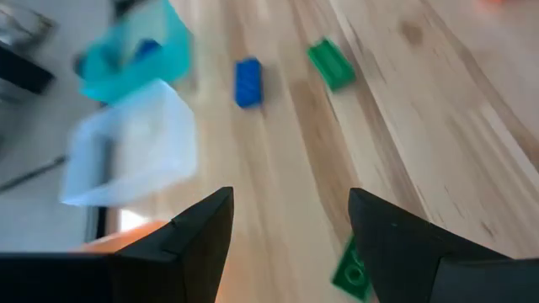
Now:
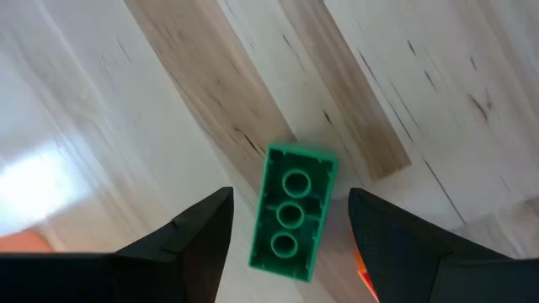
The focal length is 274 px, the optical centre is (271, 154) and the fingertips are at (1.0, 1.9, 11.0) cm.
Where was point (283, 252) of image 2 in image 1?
[353, 279]
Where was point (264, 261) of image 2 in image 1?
[342, 284]
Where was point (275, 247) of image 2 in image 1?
[349, 275]
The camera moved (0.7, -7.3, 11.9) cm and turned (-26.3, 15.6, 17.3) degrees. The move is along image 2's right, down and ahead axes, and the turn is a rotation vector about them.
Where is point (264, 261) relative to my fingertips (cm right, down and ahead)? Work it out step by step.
Match in image 1: (342, 284)
Lens distortion: small
Corrected for the turn = (342, 284) rotated by (26.3, -15.6, -17.3) degrees = (276, 136)
Parallax in y = 136 − 261 = -125 px
Pixels from centre = 136 − 154 = -18 px
Depth = (focal length × move down − pixels from centre × move ahead) / parallax = (274 × (-7.3) − (-18) × 11.9) / (-125) = (-2000.2 − (-214.2)) / (-125) = -1786 / (-125) = 14.3 cm
Right of the camera = (x − centre x) × depth / focal length = (264 − 271) × 14.3 / 274 = -0.4 cm
Down from the camera = (y − centre y) × depth / focal length = (261 − 154) × 14.3 / 274 = 5.6 cm
From the fingertips = (right, down, depth) − fingertips = (-0.4, 5.6, 14.3) − (1.0, 1.9, 11.0) = (-1.4, 3.7, 3.3) cm
If I closed now, would that point be between the fingertips? no
